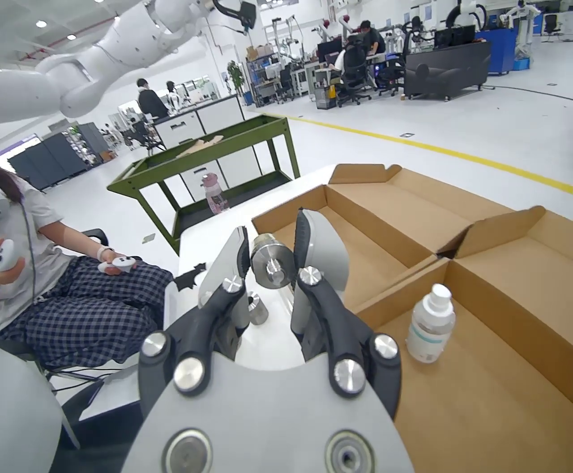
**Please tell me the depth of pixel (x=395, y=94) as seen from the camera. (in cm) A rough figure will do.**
379

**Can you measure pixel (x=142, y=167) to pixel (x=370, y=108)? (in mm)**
3816

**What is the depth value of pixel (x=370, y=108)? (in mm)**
3512

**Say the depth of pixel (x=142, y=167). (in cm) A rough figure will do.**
95

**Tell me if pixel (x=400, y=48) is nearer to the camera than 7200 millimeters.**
Yep

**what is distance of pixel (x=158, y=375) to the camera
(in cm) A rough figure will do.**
6

